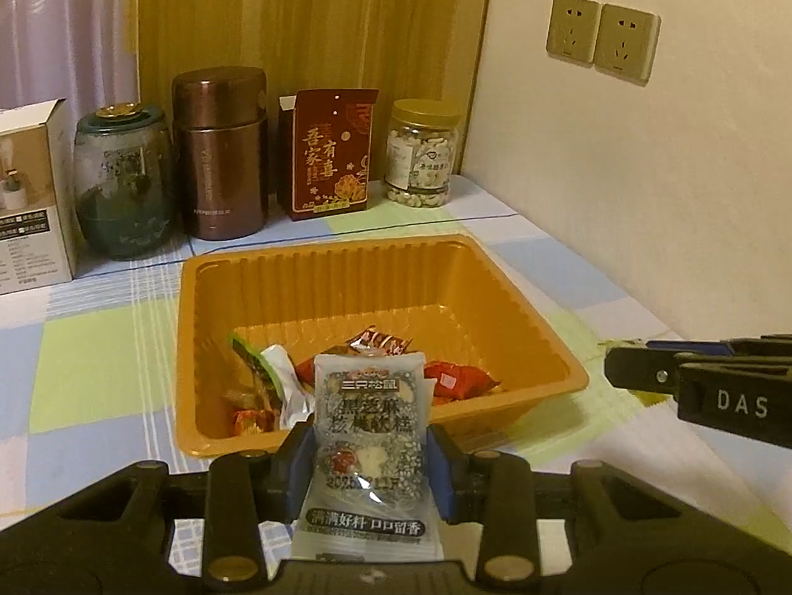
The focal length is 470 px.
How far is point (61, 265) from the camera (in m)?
0.426
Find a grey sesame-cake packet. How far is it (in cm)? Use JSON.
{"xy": [370, 417], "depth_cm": 15.1}
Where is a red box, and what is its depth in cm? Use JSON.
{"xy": [331, 152], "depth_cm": 54.5}
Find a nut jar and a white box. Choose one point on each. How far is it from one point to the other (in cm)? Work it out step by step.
Nut jar: at (424, 152), depth ≈ 59.8 cm
White box: at (6, 203), depth ≈ 35.6 cm
Offset across the image ≈ 44.7 cm
Depth offset = 59.8 − 35.6 = 24.2 cm
Straight-line distance = √(offset across the image² + depth offset²) = √(44.7² + 24.2²) = 50.8 cm
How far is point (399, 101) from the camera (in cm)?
60.7
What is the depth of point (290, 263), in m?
0.403
